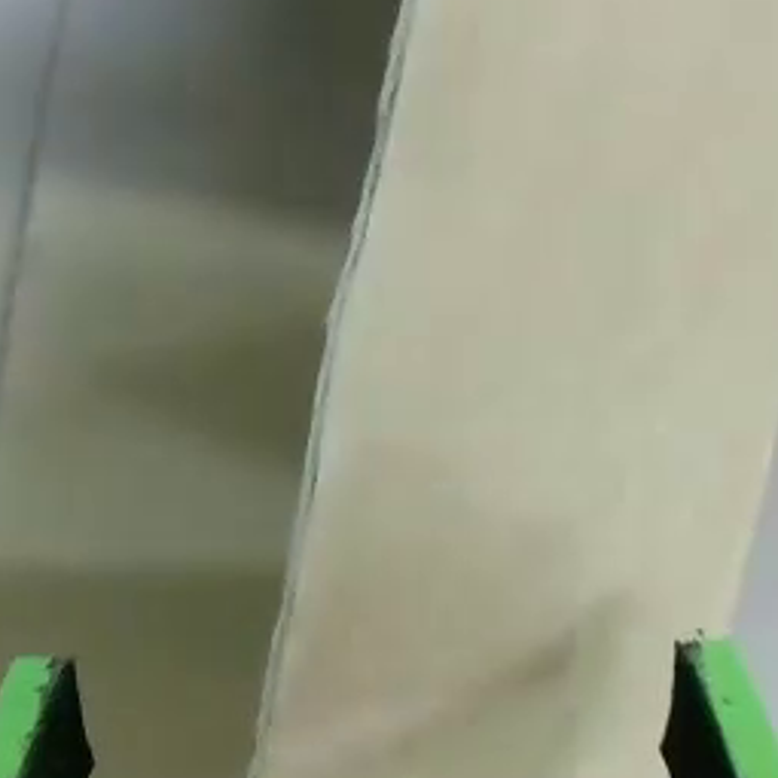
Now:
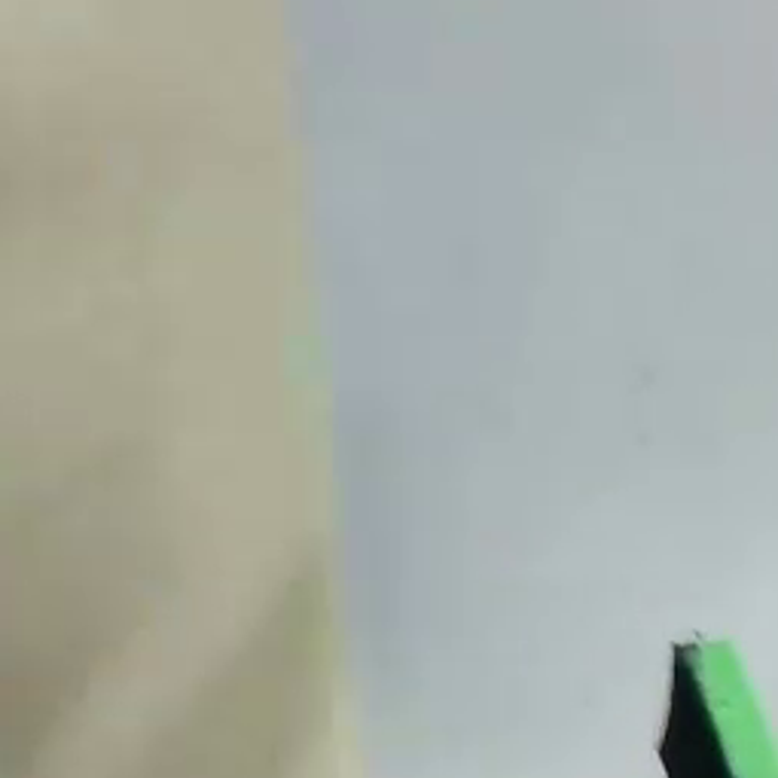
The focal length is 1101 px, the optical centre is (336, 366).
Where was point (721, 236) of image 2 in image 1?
out of view
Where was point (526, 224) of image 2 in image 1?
out of view
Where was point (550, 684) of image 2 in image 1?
out of view
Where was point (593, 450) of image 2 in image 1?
out of view
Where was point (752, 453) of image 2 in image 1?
out of view
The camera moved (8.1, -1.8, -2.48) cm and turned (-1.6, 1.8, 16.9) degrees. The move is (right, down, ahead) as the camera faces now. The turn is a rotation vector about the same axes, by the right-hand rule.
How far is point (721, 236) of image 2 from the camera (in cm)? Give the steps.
In image 1: out of view, so can't triangulate
Depth ≈ 42.3 cm
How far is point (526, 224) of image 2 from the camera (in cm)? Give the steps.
In image 1: out of view, so can't triangulate
Depth ≈ 37.3 cm
